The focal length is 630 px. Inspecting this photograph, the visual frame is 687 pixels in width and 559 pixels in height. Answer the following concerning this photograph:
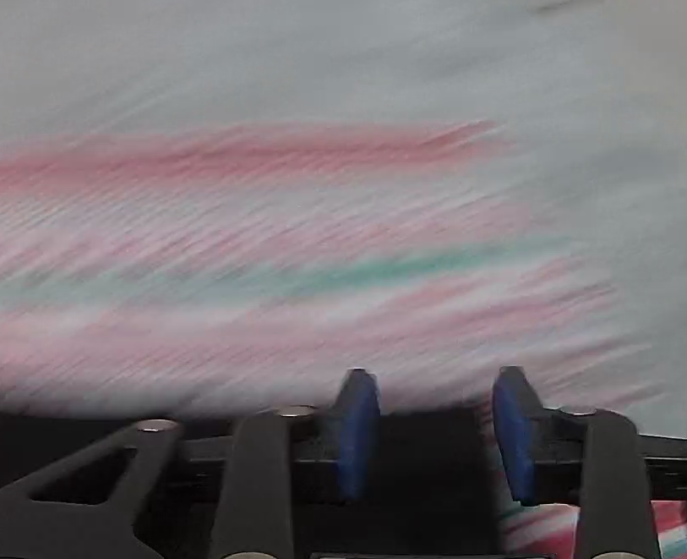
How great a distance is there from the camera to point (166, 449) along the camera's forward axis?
8.7 centimetres

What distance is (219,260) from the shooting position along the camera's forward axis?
0.308m

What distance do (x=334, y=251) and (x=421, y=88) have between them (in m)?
0.207

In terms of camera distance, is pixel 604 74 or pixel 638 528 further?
pixel 604 74

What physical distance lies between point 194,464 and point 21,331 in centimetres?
22.4

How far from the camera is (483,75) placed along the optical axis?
476 mm

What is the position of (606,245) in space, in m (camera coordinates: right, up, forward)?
(0.138, 0.017, 0.310)

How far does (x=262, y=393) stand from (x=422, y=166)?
0.189 m

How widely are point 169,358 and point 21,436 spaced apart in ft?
0.241

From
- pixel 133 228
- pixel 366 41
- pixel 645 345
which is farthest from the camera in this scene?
pixel 366 41

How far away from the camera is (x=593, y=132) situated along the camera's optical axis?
401 millimetres

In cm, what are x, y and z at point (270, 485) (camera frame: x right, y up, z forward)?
(-1.0, -2.6, 7.7)

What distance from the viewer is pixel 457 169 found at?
0.372 metres

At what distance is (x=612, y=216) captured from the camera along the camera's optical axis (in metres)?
0.330

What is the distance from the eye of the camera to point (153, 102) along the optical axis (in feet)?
1.483

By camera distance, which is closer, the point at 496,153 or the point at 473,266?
the point at 473,266

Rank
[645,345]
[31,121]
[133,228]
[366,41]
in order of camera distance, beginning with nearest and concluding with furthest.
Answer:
1. [645,345]
2. [133,228]
3. [31,121]
4. [366,41]

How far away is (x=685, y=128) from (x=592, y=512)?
419 millimetres

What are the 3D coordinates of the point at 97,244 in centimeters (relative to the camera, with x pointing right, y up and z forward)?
(-13.2, 1.7, 31.9)

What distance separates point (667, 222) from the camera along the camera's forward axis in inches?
12.57

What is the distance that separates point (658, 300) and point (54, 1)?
780mm

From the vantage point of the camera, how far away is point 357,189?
35.5 centimetres

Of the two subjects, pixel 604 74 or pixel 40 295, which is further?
pixel 604 74
